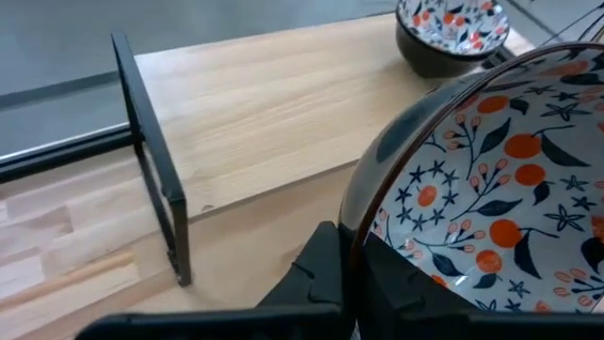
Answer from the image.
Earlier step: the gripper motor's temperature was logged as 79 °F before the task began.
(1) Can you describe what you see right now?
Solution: I see a large patterned bowl close up at my black gripper, with a smaller patterned bowl and a black frame on a pale wooden surface beyond it.
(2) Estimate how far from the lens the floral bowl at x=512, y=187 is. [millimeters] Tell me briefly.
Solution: Relative to the camera, the floral bowl at x=512, y=187 sits at a depth of 148 mm.
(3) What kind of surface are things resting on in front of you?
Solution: A pale wooden surface
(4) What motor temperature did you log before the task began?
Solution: I logged a gripper motor temperature of 79 °F.
